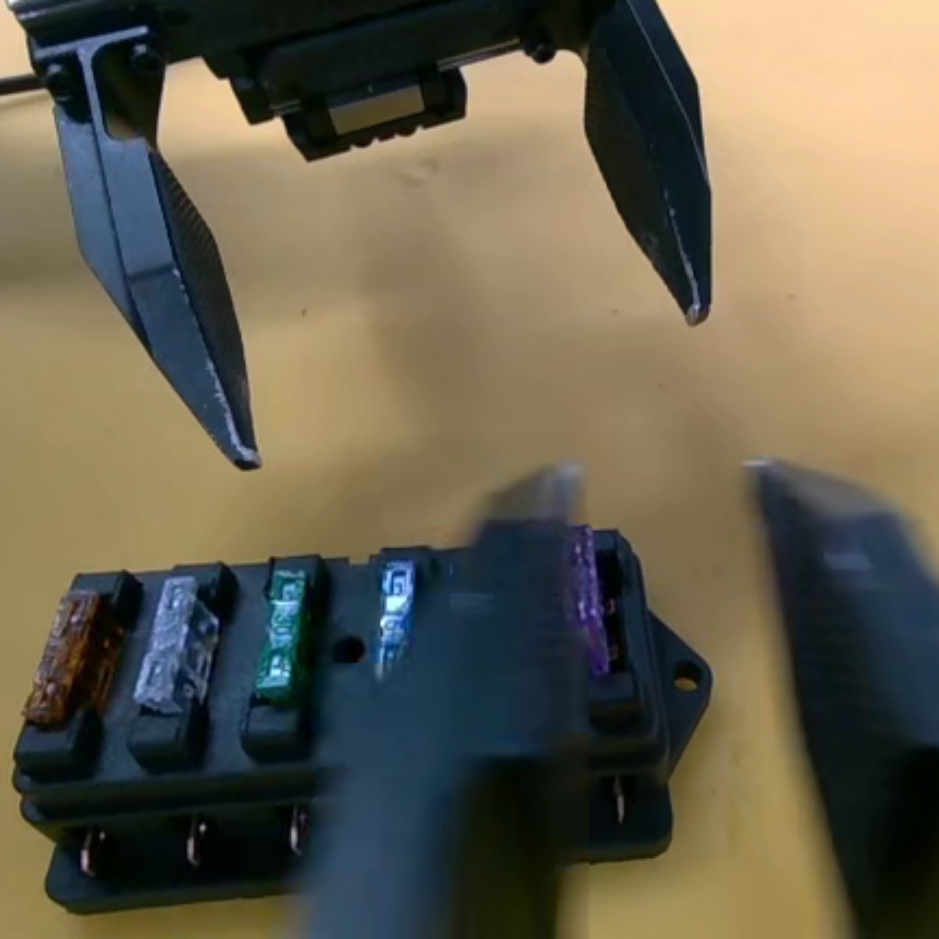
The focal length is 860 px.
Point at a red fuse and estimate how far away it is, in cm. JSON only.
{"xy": [79, 657], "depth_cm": 11.5}
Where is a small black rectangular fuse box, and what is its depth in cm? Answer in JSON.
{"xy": [194, 805], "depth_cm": 11.6}
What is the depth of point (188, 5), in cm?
14.8
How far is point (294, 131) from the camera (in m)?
0.17
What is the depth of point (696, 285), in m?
0.15
